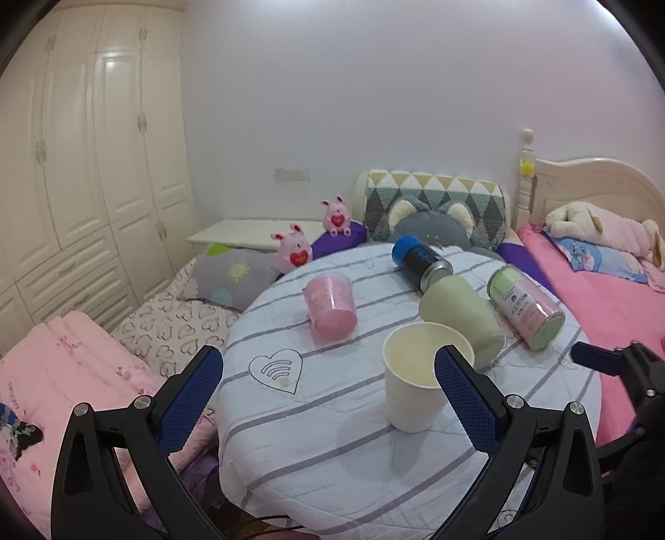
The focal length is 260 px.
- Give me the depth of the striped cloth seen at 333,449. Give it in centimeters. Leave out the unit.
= 18.6
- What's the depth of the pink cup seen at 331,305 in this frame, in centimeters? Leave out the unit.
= 30.1
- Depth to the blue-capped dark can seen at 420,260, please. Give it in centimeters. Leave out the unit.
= 38.4
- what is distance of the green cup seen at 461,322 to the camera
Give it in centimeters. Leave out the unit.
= 24.6
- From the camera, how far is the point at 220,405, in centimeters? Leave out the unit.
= 24.1
